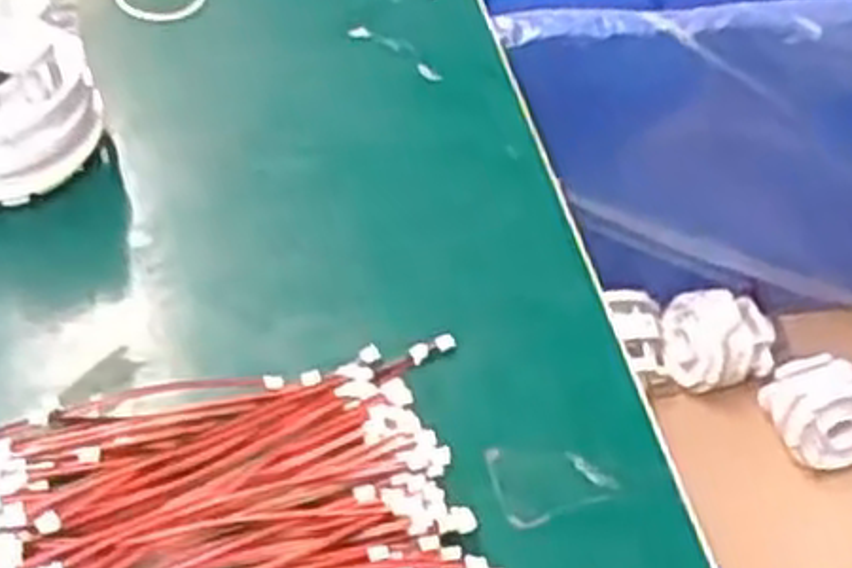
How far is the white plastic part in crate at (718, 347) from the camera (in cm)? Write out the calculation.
Edges: (660, 339), (777, 339)
True size ~ 8.6 cm
Size in pixels = 777 - 660 = 117 px
Focal length ~ 1310 px
Depth = focal length * true size / size in pixels = 1310 * 8.6 / 117 = 96.3 cm
